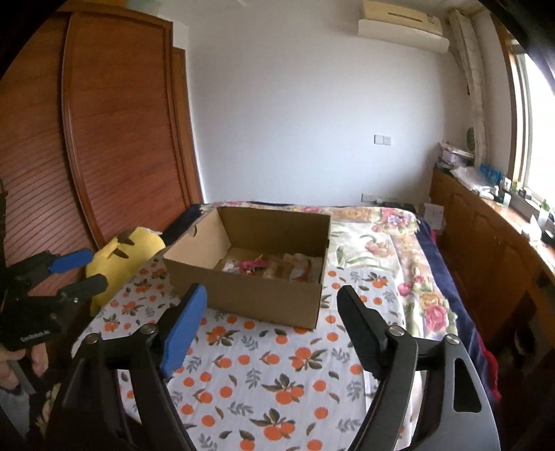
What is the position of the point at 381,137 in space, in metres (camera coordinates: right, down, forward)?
(1.027, -0.865, 1.681)

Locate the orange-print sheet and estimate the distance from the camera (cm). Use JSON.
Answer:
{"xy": [278, 382], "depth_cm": 27.6}

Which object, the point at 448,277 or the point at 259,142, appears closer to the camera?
the point at 448,277

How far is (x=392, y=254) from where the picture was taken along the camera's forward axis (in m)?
0.93

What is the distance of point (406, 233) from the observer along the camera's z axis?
1056mm

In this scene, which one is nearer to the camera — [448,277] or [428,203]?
[448,277]

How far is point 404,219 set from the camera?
115.9 centimetres

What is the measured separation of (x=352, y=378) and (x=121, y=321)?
48.7cm

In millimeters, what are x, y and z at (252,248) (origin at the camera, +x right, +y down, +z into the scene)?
(-55, 52, 595)

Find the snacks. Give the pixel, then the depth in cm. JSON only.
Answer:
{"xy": [264, 265], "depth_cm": 49.4}

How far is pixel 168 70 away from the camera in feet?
2.95

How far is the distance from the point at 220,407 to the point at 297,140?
6.751 feet

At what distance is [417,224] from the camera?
1098mm

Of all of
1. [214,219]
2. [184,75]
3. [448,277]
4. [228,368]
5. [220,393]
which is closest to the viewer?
[220,393]

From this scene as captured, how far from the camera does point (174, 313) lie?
87mm

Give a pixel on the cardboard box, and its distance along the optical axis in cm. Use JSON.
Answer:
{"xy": [250, 288], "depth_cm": 34.0}

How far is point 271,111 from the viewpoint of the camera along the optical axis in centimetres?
183.5

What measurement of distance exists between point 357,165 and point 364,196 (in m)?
0.33

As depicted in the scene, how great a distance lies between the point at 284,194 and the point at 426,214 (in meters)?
1.47

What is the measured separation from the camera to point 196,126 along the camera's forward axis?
6.824ft
